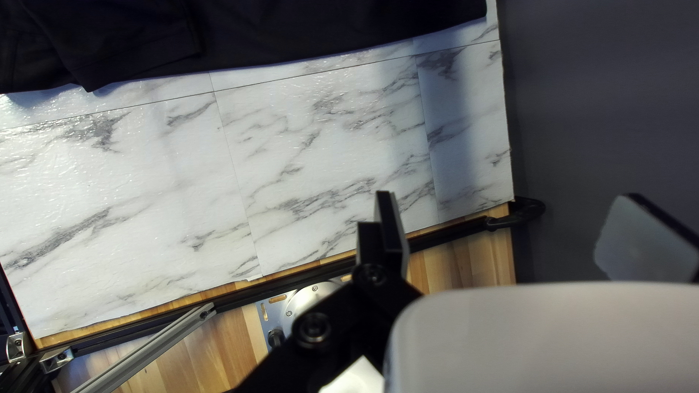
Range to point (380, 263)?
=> 11.1 cm.
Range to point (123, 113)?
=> 49.3 cm.
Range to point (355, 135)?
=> 58.7 cm.
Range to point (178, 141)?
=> 51.8 cm.
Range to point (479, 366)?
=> 6.5 cm.
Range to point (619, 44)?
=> 49.8 cm.
